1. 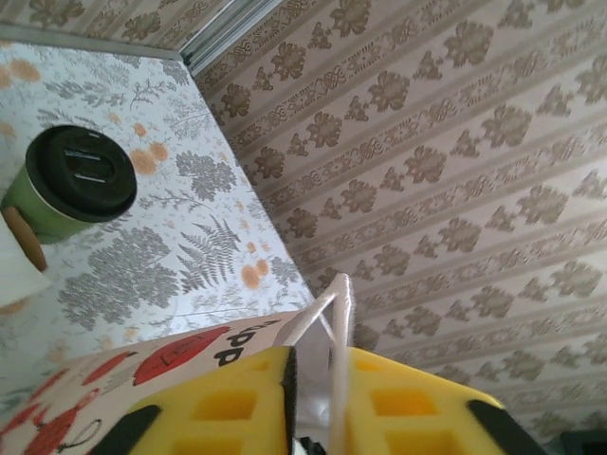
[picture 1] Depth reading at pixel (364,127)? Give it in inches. approximately 26.1 inches
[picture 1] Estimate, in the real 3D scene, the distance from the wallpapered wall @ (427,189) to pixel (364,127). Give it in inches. approximately 6.2 inches
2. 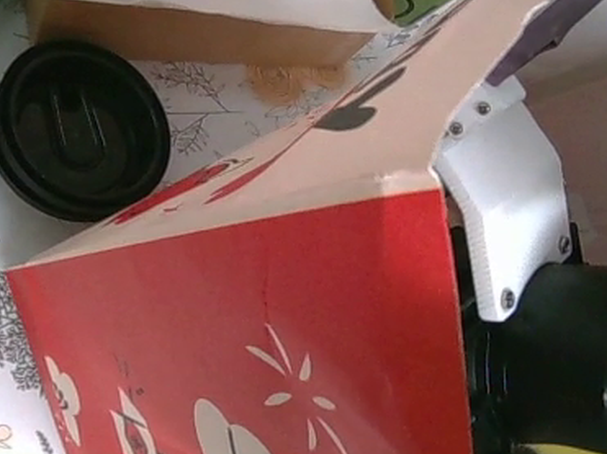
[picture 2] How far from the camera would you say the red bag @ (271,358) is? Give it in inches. approximately 4.3 inches
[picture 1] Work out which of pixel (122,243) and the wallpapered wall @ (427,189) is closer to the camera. pixel (122,243)
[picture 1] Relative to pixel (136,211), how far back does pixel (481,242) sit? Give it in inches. approximately 6.8 inches
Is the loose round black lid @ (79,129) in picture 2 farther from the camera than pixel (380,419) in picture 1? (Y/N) Y
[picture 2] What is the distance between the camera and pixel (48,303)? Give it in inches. approximately 9.0 inches
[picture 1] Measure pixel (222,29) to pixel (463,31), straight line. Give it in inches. approximately 16.6 inches
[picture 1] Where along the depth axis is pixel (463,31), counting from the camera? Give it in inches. approximately 22.1 inches
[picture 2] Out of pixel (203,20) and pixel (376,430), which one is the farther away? pixel (203,20)
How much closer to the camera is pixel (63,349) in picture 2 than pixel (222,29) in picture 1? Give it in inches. 17.7 inches
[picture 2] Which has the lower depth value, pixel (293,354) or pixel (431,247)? pixel (431,247)
